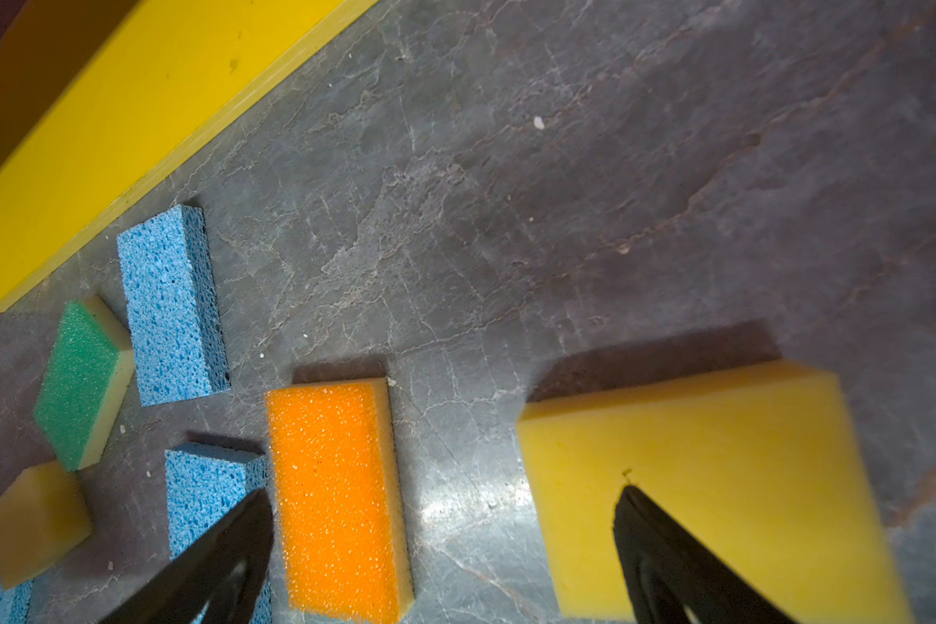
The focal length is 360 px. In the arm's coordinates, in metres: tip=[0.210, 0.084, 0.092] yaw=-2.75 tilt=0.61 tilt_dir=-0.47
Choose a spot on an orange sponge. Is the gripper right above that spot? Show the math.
Orange sponge: at (330, 421)
Spot straight below the gripper: (507, 418)
Error right in the picture ≈ -0.087 m
Error up in the picture ≈ -0.005 m
Picture right, in the arm's axes = (cos(yaw), sin(yaw)) = (cos(-2.75), sin(-2.75)) = (-0.924, -0.382)
Picture up, in the arm's axes = (-sin(yaw), cos(yaw)) = (0.382, -0.924)
Move = error right · picture right + error up · picture up = -0.087 · (-0.924, -0.382) + (-0.005) · (0.382, -0.924) = (0.078, 0.038) m
New position = tip + move = (0.210, 0.084) + (0.078, 0.038) = (0.288, 0.122) m
Distance to move = √(0.078² + 0.038²) = 0.087 m
Lined up (within 0.02 m)? 0.087 ≥ 0.02, so no
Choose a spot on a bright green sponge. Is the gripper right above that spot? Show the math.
Bright green sponge: at (90, 371)
Spot straight below the gripper: (507, 418)
Error right in the picture ≈ -0.310 m
Error up in the picture ≈ 0.004 m
Picture right, in the arm's axes = (cos(yaw), sin(yaw)) = (cos(-2.75), sin(-2.75)) = (-0.924, -0.382)
Picture up, in the arm's axes = (-sin(yaw), cos(yaw)) = (0.382, -0.924)
Move = error right · picture right + error up · picture up = -0.310 · (-0.924, -0.382) + 0.004 · (0.382, -0.924) = (0.288, 0.115) m
New position = tip + move = (0.210, 0.084) + (0.288, 0.115) = (0.498, 0.199) m
Distance to move = √(0.288² + 0.115²) = 0.310 m
Lined up (within 0.02 m)? 0.310 ≥ 0.02, so no
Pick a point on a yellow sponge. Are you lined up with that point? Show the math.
Yellow sponge: at (37, 520)
Spot straight below the gripper: (507, 418)
Error right in the picture ≈ -0.384 m
Error up in the picture ≈ -0.117 m
Picture right, in the arm's axes = (cos(yaw), sin(yaw)) = (cos(-2.75), sin(-2.75)) = (-0.924, -0.382)
Picture up, in the arm's axes = (-sin(yaw), cos(yaw)) = (0.382, -0.924)
Move = error right · picture right + error up · picture up = -0.384 · (-0.924, -0.382) + (-0.117) · (0.382, -0.924) = (0.310, 0.255) m
New position = tip + move = (0.210, 0.084) + (0.310, 0.255) = (0.520, 0.339) m
Distance to move = √(0.310² + 0.255²) = 0.401 m
Lined up (within 0.02 m)? 0.401 ≥ 0.02, so no
